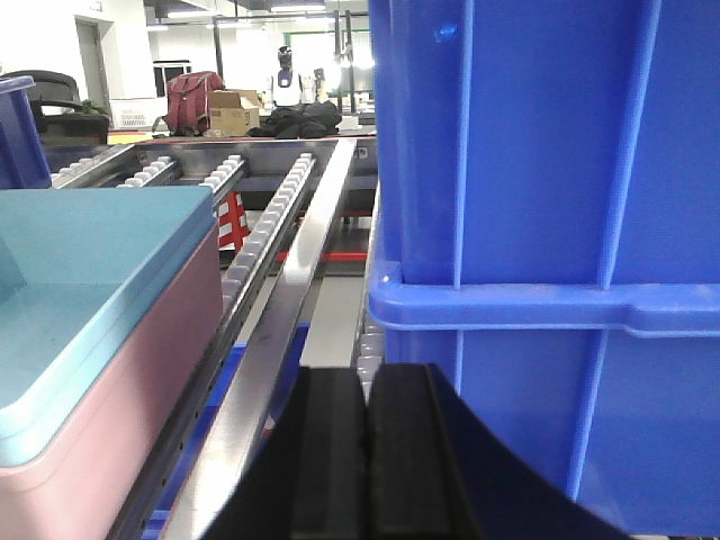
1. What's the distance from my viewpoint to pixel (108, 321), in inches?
12.4
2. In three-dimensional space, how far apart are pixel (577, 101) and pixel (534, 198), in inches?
1.7
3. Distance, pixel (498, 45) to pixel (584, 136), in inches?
2.0
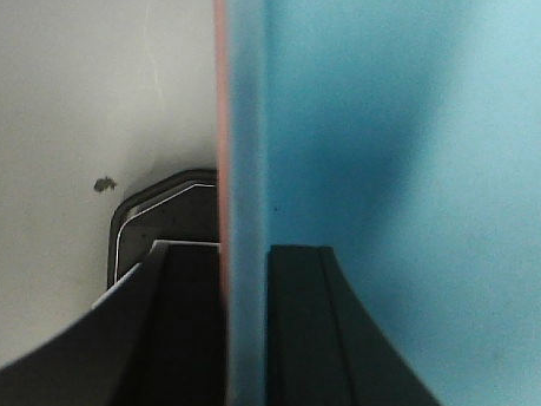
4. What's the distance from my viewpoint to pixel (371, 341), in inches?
3.6
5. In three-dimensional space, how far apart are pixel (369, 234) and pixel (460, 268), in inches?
1.3
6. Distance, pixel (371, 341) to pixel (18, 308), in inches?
37.5
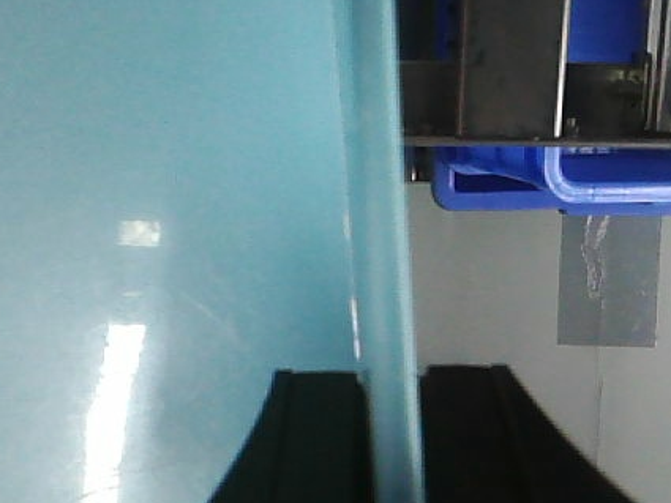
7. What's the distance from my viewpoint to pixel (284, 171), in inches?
6.9
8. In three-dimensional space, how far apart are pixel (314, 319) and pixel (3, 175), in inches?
3.0
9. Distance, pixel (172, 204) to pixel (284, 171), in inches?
1.0
